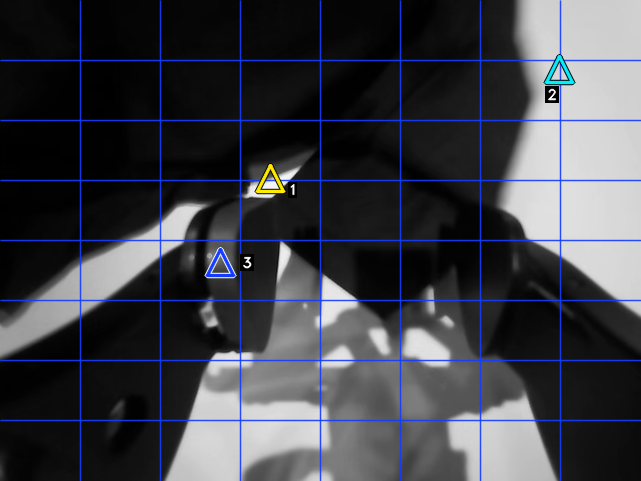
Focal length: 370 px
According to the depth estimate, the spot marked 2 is seventeen centimetres from the camera.
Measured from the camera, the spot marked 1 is eighteen centimetres away.
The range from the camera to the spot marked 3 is eight centimetres.
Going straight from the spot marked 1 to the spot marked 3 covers ten centimetres.
